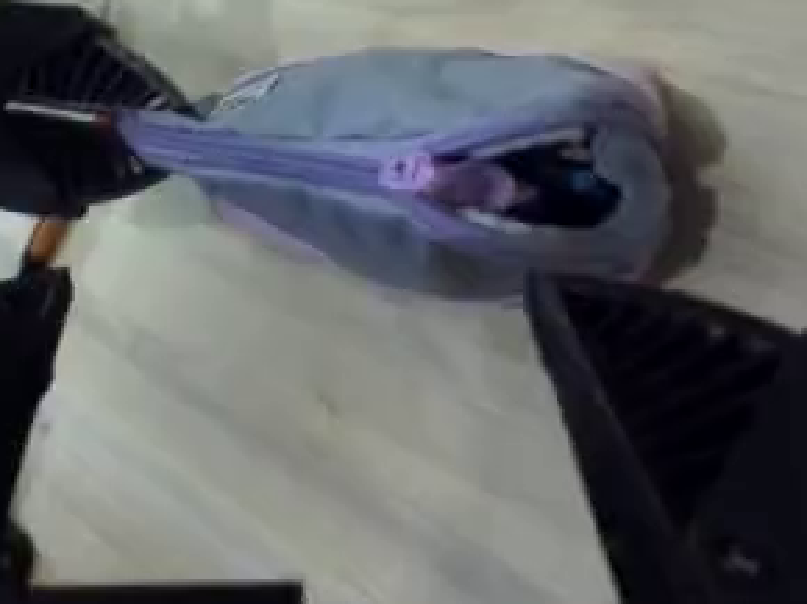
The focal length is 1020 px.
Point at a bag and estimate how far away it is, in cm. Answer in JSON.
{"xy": [454, 168], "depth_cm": 28.9}
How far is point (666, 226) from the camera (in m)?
0.325
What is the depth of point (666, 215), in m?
0.322
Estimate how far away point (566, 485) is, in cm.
35.4
